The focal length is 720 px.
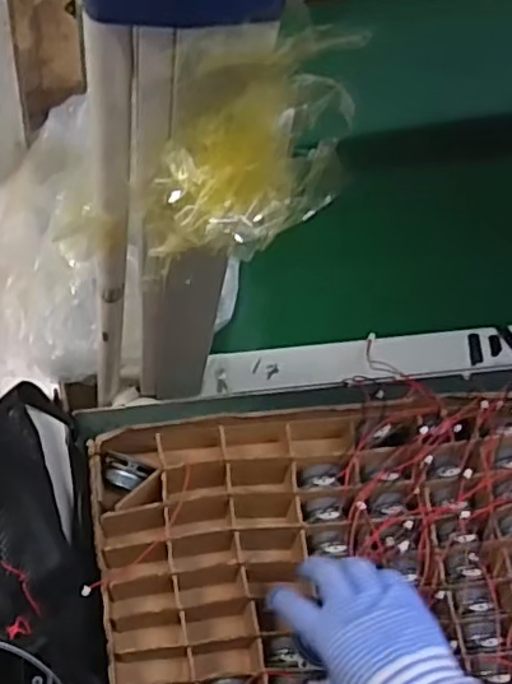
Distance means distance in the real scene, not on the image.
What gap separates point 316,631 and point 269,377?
284 millimetres

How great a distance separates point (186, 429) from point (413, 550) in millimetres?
220

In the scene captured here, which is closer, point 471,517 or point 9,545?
point 9,545

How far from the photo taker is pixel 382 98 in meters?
0.992

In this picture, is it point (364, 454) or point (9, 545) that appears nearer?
point (9, 545)

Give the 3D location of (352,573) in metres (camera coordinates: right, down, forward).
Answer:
(0.068, 0.162, 0.493)

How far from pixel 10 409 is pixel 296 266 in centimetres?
52.4

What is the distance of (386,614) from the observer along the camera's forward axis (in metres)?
0.460

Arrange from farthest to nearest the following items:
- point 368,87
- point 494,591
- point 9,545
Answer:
point 368,87 → point 494,591 → point 9,545

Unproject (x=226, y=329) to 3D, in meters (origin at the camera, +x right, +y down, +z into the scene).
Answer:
(-0.033, -0.008, 0.759)

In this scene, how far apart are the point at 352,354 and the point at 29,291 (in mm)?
307

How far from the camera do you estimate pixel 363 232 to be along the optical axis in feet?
3.308

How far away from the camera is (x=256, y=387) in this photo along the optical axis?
0.704 m

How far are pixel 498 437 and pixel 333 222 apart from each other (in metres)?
0.441

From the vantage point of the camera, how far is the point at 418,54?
0.973 m

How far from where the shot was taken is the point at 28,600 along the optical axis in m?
0.483

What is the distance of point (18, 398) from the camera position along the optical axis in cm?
59.9

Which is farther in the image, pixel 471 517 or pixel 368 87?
pixel 368 87

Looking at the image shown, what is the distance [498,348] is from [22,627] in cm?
52.8

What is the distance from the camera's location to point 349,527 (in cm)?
60.6

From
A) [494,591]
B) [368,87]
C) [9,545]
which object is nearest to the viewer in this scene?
[9,545]

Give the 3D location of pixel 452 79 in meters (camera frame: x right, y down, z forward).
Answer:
(0.214, -0.281, 0.964)

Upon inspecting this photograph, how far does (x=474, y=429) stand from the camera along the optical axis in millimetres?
655
